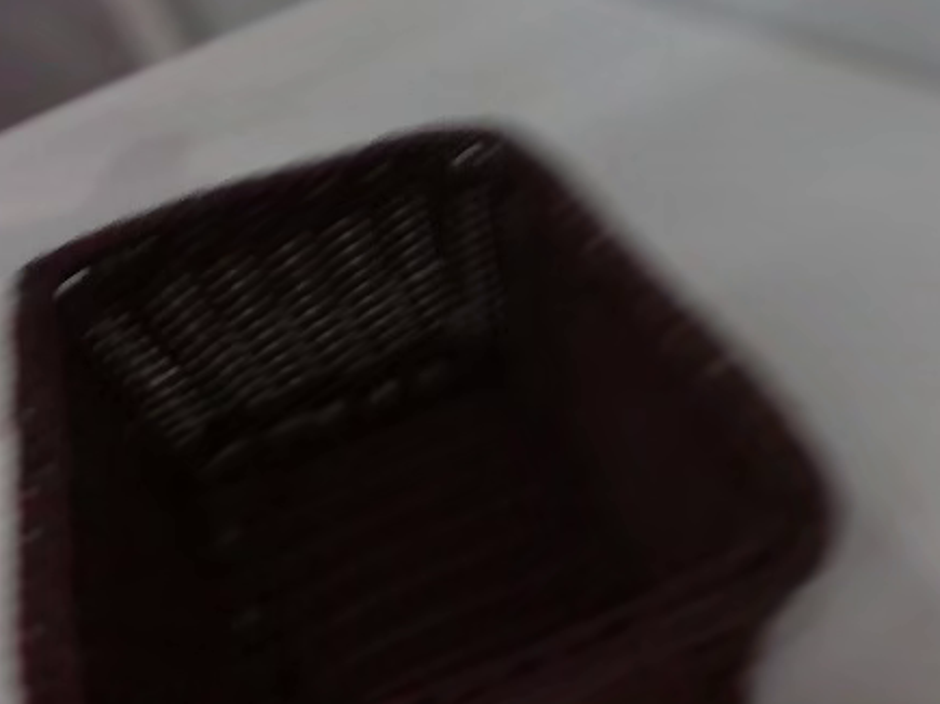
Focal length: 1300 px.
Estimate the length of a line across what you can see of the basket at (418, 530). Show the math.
Actual size ≈ 23.1 cm
Edge pixels: (22, 518), (823, 502)
Size in pixels = sqrt((823 - 22)^2 + (518 - 502)^2) = 801 px
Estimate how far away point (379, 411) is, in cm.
56.7
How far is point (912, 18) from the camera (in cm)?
72.9
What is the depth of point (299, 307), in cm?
53.2
